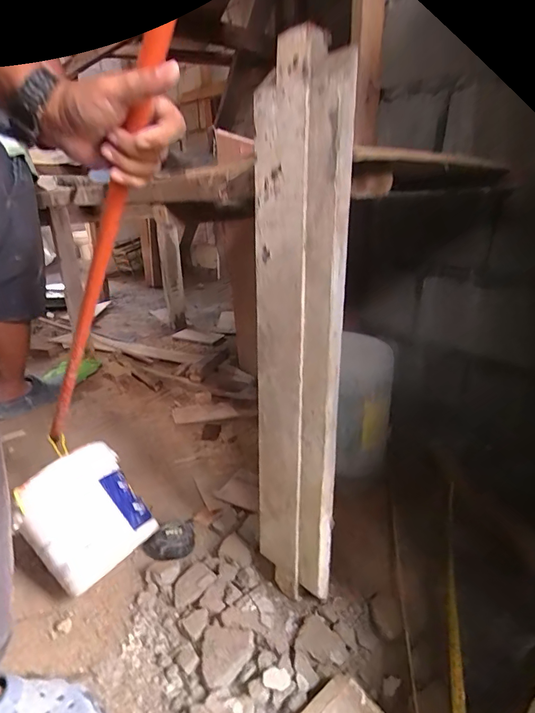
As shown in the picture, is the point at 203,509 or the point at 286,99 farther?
the point at 203,509

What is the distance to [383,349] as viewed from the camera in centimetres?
93.3

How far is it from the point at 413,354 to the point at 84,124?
3.362 feet

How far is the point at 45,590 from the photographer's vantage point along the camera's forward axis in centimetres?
73.4

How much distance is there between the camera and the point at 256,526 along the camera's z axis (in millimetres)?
818

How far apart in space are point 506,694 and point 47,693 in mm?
643

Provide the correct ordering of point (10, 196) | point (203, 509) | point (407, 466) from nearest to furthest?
1. point (203, 509)
2. point (10, 196)
3. point (407, 466)

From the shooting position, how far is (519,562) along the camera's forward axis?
0.867m

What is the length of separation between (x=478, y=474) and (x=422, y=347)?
0.365 m

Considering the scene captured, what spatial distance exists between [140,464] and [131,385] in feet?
1.505

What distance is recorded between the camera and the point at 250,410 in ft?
4.127

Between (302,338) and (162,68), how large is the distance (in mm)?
339

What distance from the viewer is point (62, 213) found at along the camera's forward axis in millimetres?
1516

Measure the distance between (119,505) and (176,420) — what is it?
1.826ft

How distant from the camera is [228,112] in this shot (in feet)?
6.628

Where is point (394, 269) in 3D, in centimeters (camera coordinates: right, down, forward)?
(36.9, -25.1, 116.1)

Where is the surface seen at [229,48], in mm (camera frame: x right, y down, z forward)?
(-189, -1516, 1973)

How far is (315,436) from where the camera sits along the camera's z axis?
0.583 meters

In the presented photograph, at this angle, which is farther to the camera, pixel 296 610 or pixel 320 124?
pixel 296 610

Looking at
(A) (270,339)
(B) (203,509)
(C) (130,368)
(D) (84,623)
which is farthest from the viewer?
(C) (130,368)

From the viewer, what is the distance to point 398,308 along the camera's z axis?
119.2 cm

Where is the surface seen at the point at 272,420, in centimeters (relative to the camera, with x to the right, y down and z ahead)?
(0.7, 10.0, 62.8)

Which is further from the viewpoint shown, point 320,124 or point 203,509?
point 203,509
